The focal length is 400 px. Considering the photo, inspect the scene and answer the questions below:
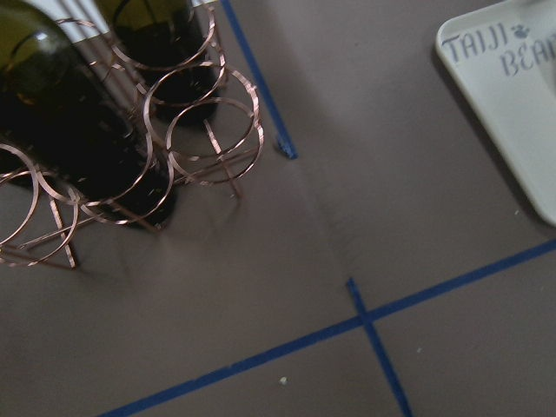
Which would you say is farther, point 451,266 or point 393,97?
point 393,97

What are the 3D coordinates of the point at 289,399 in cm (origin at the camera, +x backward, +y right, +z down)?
(-36.0, 1.0, 16.8)

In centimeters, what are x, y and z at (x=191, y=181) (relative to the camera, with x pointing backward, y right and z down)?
(-41.3, -8.9, -3.0)

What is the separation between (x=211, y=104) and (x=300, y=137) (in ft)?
0.331

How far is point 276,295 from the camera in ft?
1.259

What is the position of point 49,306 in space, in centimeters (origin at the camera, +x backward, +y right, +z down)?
(-38.1, -21.6, 9.0)

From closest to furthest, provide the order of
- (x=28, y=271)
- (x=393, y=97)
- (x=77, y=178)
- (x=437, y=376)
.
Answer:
(x=77, y=178) → (x=437, y=376) → (x=28, y=271) → (x=393, y=97)

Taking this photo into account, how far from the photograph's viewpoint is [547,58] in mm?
453

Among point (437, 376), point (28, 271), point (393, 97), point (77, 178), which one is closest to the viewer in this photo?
point (77, 178)

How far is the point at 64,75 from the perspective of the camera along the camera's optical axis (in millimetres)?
231

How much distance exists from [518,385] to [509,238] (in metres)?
0.136

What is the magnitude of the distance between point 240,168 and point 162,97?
3.99 inches

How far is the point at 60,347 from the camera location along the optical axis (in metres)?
0.371

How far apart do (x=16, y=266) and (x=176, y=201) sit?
164mm

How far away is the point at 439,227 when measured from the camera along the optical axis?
1.318ft

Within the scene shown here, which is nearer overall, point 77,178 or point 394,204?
point 77,178

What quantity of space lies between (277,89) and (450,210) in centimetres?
22.1

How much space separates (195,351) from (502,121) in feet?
1.286

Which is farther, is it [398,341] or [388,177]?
[388,177]

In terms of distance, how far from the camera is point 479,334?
0.375 meters

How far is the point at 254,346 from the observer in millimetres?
372

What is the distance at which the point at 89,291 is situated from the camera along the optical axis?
1.262ft

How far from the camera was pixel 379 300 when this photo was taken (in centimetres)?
38.3
